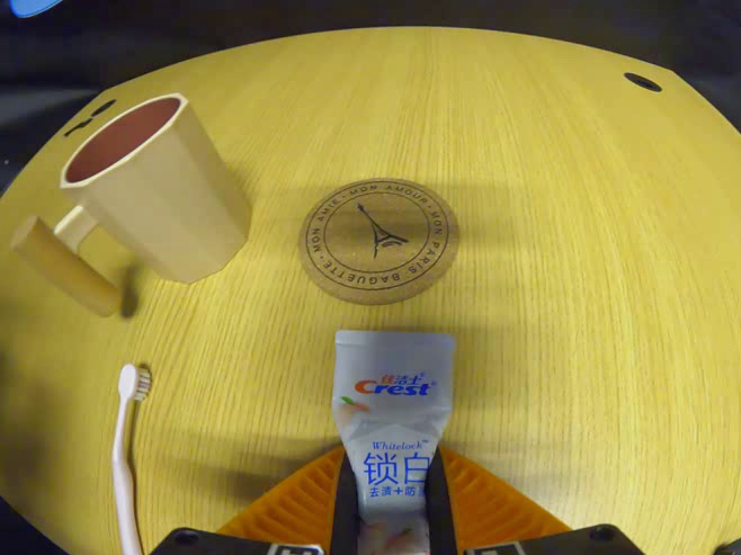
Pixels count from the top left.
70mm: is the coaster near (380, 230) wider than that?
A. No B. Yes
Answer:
B.
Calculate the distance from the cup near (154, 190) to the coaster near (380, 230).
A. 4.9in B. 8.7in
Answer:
A.
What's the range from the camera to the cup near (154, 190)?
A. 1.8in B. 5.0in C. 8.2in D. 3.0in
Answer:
B.
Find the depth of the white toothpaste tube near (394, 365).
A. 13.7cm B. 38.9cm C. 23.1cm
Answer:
A.
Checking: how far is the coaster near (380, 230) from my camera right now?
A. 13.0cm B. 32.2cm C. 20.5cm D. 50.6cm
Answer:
C.
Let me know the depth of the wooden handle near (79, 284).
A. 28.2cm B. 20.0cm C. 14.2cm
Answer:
C.
